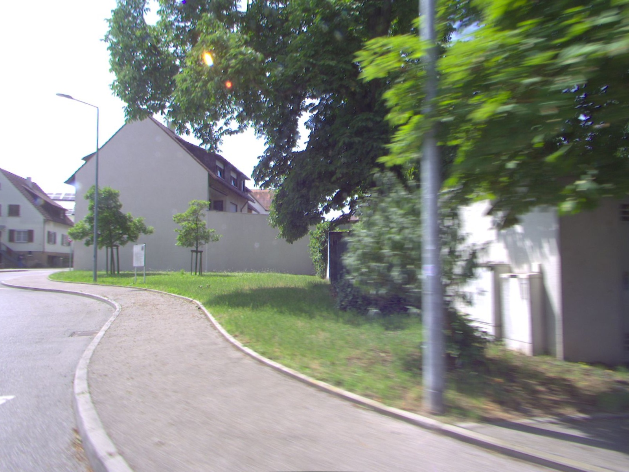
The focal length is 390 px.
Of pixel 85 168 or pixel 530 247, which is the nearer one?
pixel 530 247

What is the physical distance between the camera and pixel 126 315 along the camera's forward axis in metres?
8.63

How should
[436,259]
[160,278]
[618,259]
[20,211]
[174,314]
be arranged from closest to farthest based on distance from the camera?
[436,259] < [618,259] < [174,314] < [160,278] < [20,211]

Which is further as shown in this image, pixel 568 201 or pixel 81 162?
pixel 81 162

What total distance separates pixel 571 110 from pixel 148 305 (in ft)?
34.0

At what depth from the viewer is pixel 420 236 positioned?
3.67 m

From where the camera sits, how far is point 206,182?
2771 centimetres

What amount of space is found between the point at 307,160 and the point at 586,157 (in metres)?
7.03

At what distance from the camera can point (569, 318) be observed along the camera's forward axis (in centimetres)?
482

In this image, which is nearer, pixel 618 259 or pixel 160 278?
pixel 618 259

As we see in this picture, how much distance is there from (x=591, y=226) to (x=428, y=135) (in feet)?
10.4

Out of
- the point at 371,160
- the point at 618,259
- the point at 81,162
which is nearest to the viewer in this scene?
the point at 618,259

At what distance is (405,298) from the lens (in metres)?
4.20

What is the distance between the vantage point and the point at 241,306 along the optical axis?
29.4ft

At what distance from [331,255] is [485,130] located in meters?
12.9

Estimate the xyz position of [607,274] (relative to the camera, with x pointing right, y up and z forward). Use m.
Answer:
(3.80, -0.48, 5.00)

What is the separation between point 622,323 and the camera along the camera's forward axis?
500 centimetres

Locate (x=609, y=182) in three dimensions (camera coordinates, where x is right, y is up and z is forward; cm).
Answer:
(279, 49, 366)

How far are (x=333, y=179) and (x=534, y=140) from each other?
7215 mm

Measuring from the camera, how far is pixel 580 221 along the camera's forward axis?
4902 millimetres

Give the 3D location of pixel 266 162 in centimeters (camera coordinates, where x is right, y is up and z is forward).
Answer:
(-177, 259, 1422)

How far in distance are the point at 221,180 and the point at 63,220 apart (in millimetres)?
30204

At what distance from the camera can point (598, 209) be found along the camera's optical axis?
373cm
